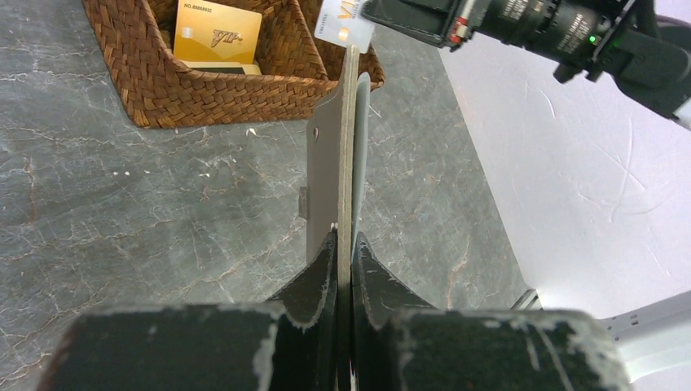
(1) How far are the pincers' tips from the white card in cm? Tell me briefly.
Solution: The gap from the gripper tips to the white card is around 26.0 cm.
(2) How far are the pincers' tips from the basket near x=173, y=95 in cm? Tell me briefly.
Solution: The gap from the gripper tips to the basket near x=173, y=95 is around 17.7 cm.
